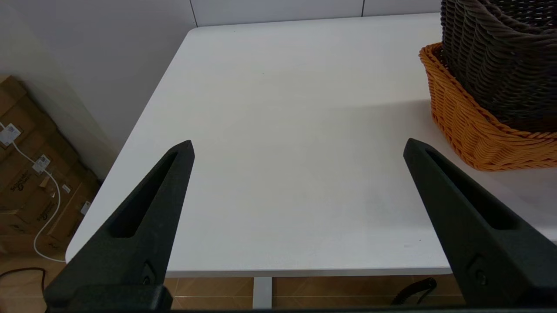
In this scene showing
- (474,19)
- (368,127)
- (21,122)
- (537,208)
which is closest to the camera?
(474,19)

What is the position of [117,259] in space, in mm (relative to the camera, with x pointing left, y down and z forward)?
(40, 24, 67)

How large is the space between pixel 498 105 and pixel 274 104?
0.287m

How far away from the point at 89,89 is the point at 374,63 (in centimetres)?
75.5

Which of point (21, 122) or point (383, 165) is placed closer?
point (383, 165)

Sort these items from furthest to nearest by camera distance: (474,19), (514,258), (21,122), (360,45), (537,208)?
(21,122)
(360,45)
(537,208)
(474,19)
(514,258)

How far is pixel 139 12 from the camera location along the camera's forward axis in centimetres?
63.3

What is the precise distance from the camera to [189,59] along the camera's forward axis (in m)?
0.562

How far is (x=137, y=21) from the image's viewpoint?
0.647m

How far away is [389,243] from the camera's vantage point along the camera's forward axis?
0.282 metres

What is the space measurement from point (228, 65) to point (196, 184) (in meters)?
0.287

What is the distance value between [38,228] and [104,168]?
272 millimetres

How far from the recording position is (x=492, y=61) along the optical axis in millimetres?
262

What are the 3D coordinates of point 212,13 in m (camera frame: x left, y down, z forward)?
(0.163, -0.341, 0.647)

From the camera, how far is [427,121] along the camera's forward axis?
0.406 m

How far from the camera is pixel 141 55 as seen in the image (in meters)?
0.707

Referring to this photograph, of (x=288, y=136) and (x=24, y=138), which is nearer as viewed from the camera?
(x=288, y=136)

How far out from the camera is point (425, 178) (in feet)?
0.354

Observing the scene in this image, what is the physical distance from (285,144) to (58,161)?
35.09 inches

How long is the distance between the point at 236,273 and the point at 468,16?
341 mm

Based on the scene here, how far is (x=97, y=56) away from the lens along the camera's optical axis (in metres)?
0.705

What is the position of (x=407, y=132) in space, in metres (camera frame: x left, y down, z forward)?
(-0.174, -0.039, 0.392)

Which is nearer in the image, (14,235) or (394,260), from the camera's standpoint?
(394,260)
